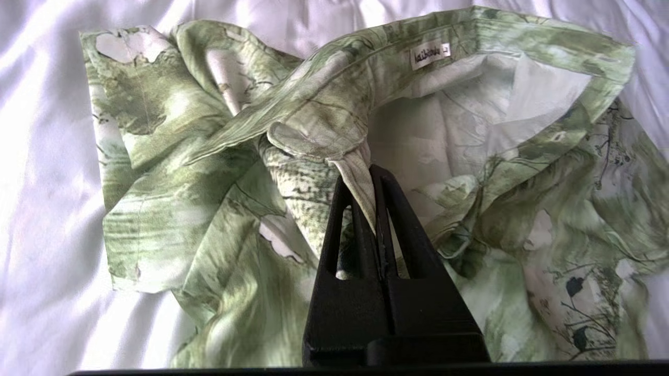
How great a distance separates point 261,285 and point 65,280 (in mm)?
125

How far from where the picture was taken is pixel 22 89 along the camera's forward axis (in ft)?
0.712

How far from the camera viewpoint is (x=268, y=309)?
0.658 feet

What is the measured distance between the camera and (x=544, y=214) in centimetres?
31.5

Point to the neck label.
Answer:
(429, 55)

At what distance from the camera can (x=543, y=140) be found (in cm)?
26.4

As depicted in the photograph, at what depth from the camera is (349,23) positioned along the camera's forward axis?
0.998 feet

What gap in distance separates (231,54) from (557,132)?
0.258 metres

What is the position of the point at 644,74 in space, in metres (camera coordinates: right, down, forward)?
(0.381, -0.143, 0.399)

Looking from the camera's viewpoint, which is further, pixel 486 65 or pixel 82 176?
pixel 486 65

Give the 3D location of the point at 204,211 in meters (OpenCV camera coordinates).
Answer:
(-0.071, 0.011, 0.191)

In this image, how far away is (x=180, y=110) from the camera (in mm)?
209

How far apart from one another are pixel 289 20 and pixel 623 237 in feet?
1.212

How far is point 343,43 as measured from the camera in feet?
0.647

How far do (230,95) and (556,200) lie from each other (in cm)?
31.1

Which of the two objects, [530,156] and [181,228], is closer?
[181,228]

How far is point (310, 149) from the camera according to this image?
16.3cm

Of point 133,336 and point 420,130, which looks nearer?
point 133,336
